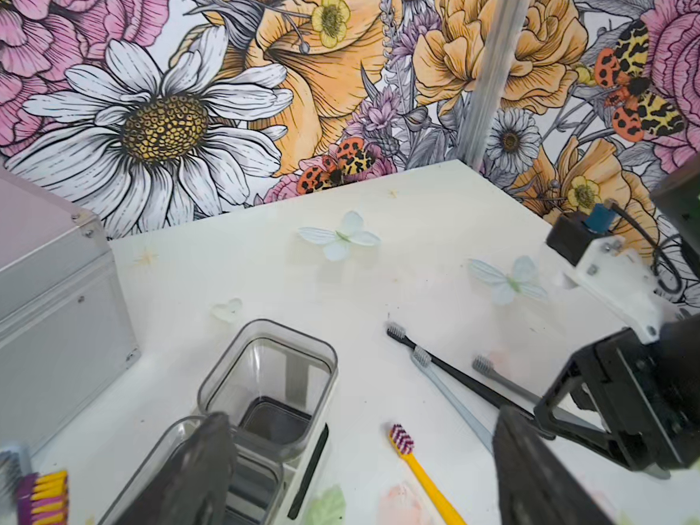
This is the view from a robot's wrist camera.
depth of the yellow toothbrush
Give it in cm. 34.2 centimetres
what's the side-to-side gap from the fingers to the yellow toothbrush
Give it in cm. right: 2.9 centimetres
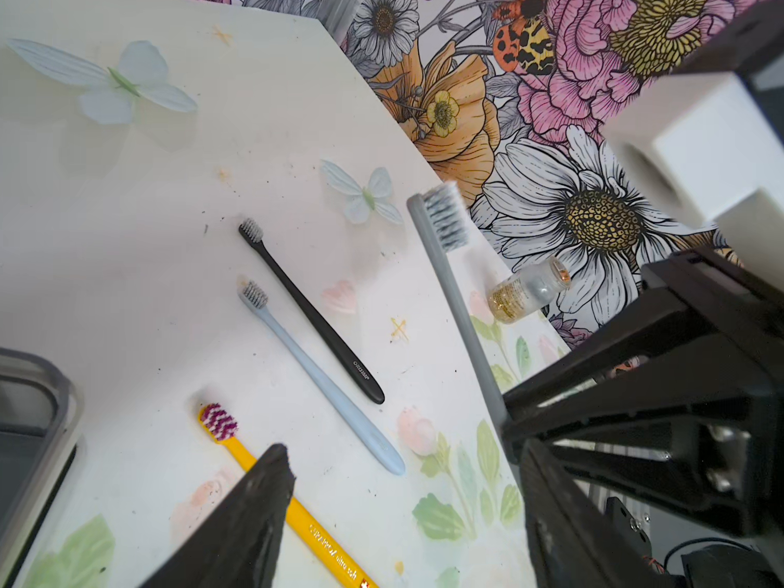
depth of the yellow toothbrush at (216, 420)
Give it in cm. 21.2 centimetres
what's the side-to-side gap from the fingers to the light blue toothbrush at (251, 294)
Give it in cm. left: 12.2 centimetres
